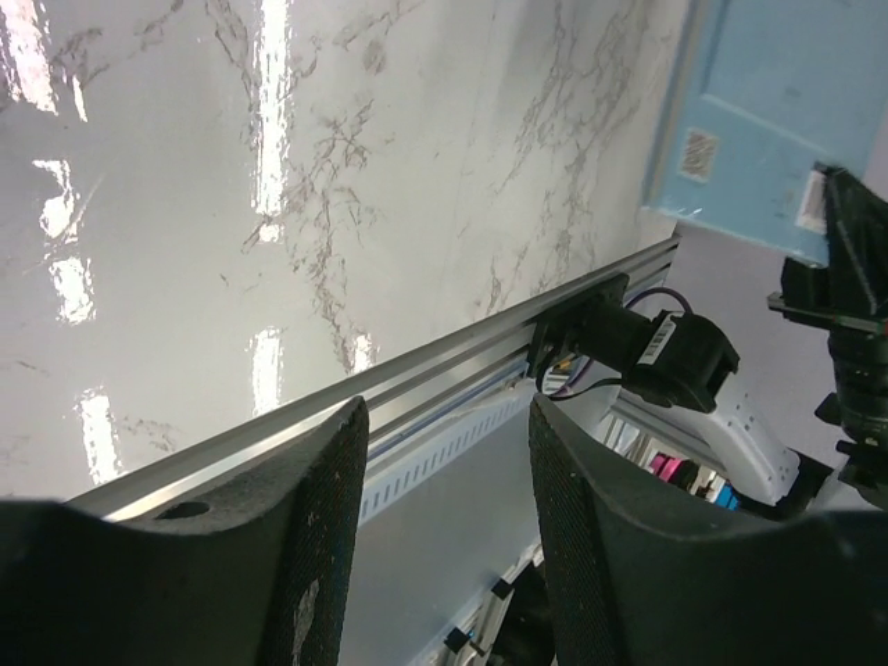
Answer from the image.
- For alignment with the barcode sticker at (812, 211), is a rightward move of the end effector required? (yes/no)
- yes
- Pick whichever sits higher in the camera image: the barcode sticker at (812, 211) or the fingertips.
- the barcode sticker at (812, 211)
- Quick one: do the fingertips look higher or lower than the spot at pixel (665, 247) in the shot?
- lower
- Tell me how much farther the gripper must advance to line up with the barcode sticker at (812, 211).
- approx. 14.8 centimetres
